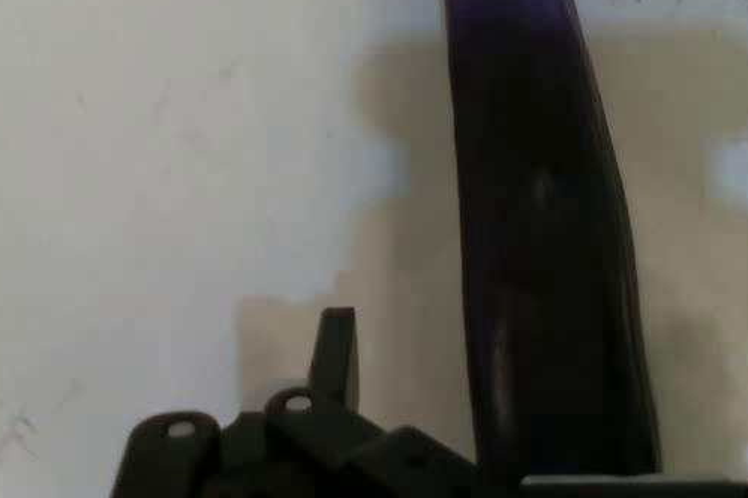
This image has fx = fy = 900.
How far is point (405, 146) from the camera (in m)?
0.233
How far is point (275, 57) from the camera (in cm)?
24.4
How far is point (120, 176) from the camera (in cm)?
25.5
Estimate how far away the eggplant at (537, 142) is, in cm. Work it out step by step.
Real size ~ 3.3 cm
Edge pixels: (455, 152), (609, 135)
Size in the image = sqrt((609 - 455)**2 + (152 - 135)**2) = 155 px
Depth = focal length * real size / size in the image = 900 * 3.3 / 155 = 19.2 cm
